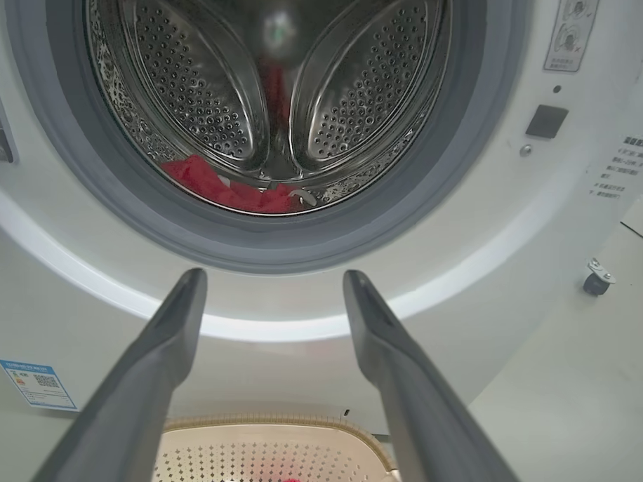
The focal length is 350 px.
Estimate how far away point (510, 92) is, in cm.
22.2
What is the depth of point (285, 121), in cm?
60.7
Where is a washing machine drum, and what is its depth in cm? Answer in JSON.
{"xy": [255, 121], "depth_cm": 61.3}
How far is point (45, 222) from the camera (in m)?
0.301
